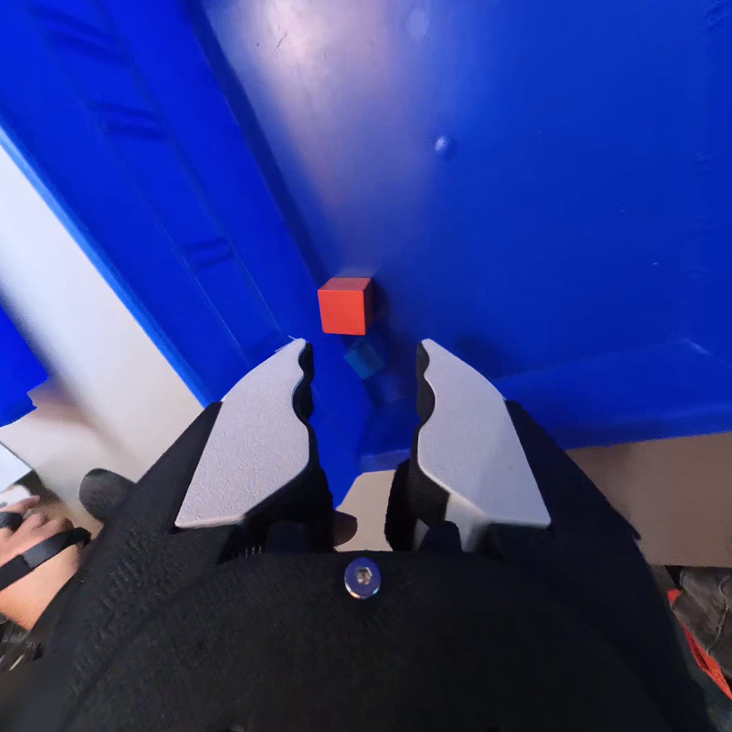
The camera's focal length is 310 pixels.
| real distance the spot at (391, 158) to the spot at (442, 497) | 6 inches |
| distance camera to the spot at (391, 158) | 6 inches |
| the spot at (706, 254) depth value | 5 inches |
